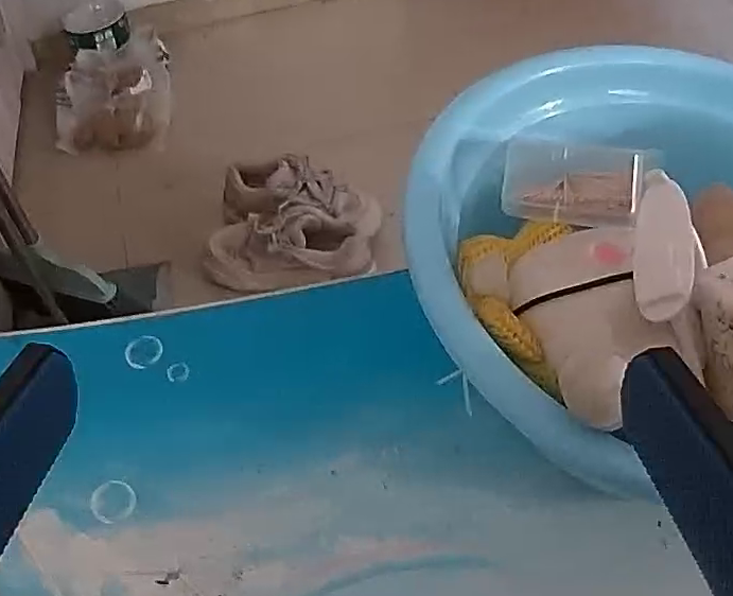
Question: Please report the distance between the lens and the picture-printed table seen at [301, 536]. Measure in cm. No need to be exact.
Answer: 26

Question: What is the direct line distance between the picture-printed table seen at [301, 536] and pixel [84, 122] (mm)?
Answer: 1191

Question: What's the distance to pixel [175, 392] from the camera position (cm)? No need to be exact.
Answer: 30

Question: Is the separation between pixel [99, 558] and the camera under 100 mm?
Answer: No.

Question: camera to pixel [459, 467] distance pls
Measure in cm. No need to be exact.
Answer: 27

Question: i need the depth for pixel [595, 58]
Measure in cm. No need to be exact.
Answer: 30

